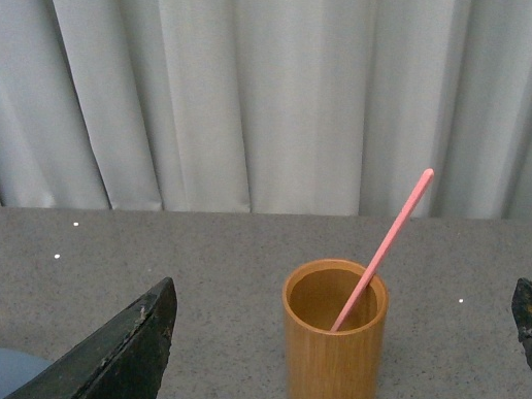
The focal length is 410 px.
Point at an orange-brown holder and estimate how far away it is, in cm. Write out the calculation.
Location: (335, 358)
Endpoints: (286, 347), (380, 347)
Span in pixels = 380 − 286 = 94 px
Real span ≈ 7.2 cm
Depth = focal length × real span ÷ span in pixels = 410 × 7.2 ÷ 94 = 31.4 cm
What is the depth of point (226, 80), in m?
0.538
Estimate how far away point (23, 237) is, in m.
0.590
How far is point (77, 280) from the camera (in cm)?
51.3
